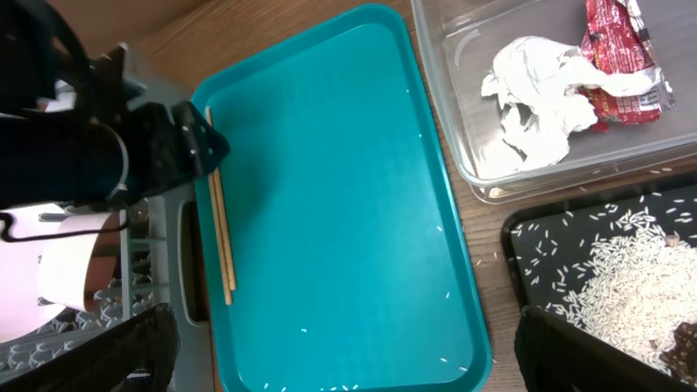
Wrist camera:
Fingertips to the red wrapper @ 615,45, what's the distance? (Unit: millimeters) About 322 mm
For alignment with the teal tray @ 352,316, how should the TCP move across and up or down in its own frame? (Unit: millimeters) Right: 6 mm, down: 198 mm
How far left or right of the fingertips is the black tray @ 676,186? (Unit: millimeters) Right: 262 mm
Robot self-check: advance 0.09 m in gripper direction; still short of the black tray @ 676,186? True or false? True
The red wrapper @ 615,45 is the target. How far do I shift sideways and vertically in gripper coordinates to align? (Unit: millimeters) Right: 213 mm, up: 64 mm
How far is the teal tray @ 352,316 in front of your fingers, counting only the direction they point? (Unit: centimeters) About 21.2 cm
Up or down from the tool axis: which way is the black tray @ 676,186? Down
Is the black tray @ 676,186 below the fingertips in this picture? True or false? False
